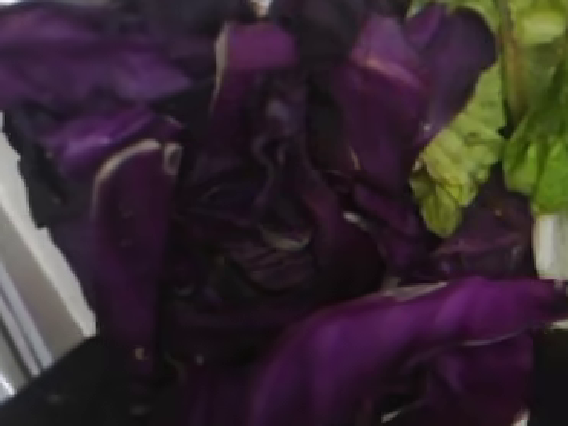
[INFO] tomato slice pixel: Tomato slice not visible.
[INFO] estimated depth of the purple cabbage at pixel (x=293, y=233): 16 cm.
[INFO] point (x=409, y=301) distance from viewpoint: 16 cm.
